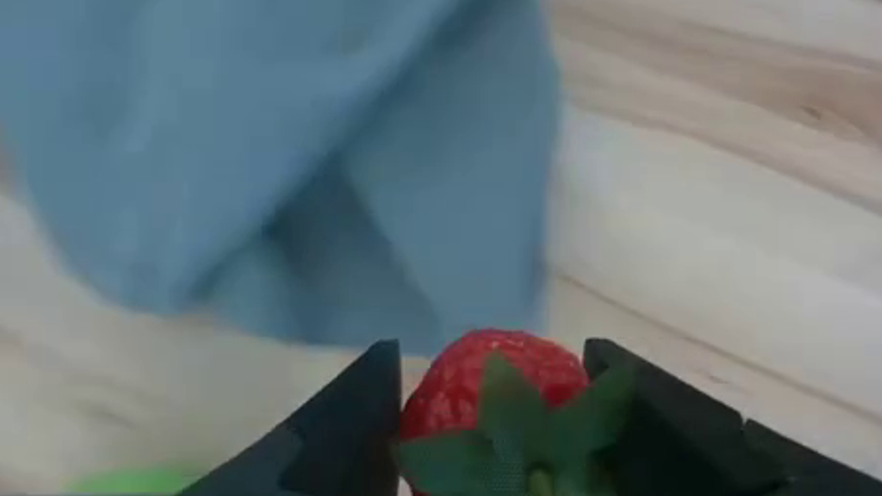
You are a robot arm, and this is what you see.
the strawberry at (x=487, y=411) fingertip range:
2.4 centimeters
